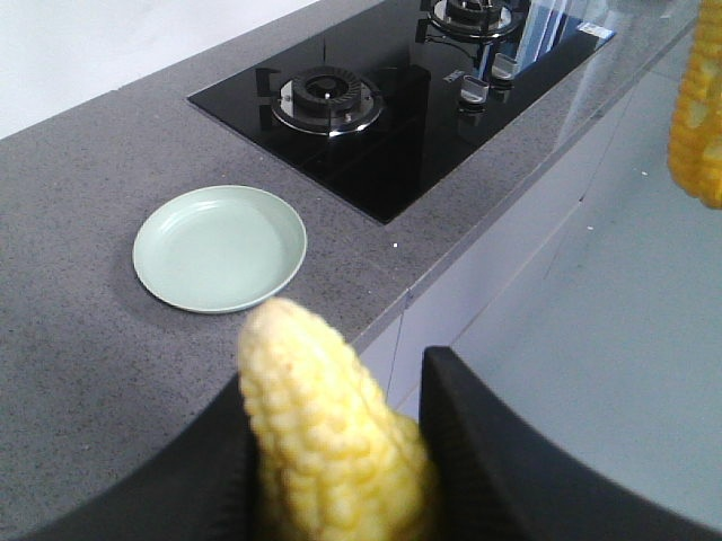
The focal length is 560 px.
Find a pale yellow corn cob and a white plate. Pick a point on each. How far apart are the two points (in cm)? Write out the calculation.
Pale yellow corn cob: at (346, 468), depth: about 8.0 cm
White plate: at (221, 247), depth: about 67.4 cm
Gap in the image plane: about 15.6 cm
Depth gap = 67.4 - 8.0 = 59.4 cm
Total distance = sqrt(gap in the image plane^2 + depth gap^2) = sqrt(15.6^2 + 59.4^2) = 61.4 cm
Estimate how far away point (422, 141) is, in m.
0.838
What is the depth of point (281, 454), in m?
0.080
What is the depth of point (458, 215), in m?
0.736
